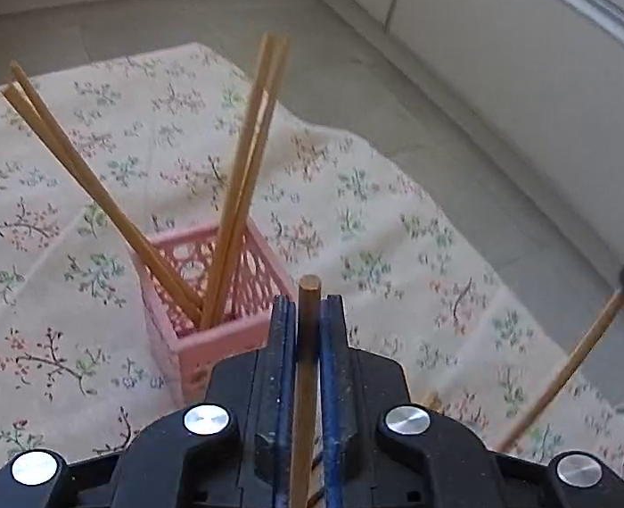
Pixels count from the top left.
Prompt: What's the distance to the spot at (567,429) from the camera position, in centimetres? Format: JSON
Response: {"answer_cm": 38.6}

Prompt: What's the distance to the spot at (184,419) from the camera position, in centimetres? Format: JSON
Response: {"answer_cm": 8.3}

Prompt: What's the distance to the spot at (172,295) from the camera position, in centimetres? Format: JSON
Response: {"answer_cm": 31.4}

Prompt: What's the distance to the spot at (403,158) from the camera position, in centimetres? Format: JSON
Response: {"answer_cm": 100.7}

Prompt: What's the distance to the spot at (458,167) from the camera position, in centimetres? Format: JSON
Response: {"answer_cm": 102.2}

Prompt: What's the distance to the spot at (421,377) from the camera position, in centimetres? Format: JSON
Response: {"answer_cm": 39.8}

